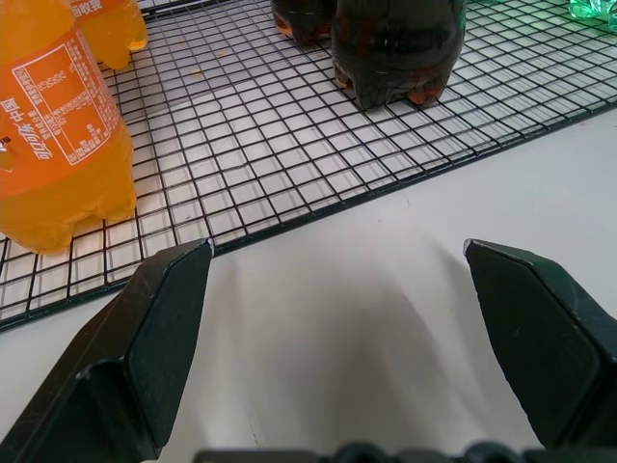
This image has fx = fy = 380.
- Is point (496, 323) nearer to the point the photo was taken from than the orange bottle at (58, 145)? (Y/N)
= Y
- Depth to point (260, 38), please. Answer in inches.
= 11
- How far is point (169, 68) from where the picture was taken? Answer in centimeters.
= 26
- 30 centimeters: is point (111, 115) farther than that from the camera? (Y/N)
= N
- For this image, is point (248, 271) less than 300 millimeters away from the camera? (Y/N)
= Y
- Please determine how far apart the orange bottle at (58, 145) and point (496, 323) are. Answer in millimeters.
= 142
